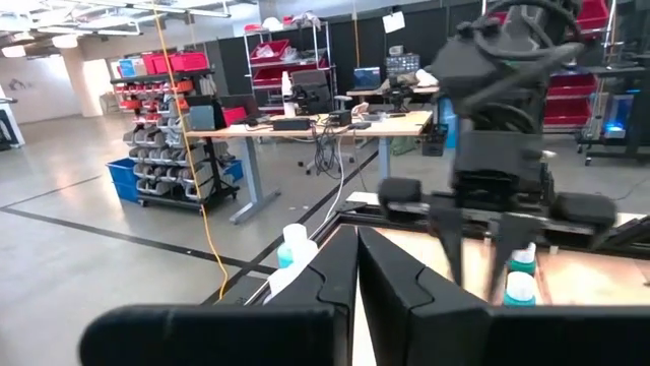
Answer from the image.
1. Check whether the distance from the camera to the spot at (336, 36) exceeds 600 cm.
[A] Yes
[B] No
[B] No
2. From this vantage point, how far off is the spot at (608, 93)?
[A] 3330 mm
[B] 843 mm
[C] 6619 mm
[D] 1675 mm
[A] 3330 mm
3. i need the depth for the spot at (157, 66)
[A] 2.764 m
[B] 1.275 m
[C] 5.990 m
[A] 2.764 m
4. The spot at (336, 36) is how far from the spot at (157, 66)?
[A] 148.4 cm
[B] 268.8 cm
[B] 268.8 cm
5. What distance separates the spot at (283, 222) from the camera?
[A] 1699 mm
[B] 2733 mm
[B] 2733 mm
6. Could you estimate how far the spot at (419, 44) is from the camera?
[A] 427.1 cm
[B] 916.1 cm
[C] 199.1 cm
[A] 427.1 cm
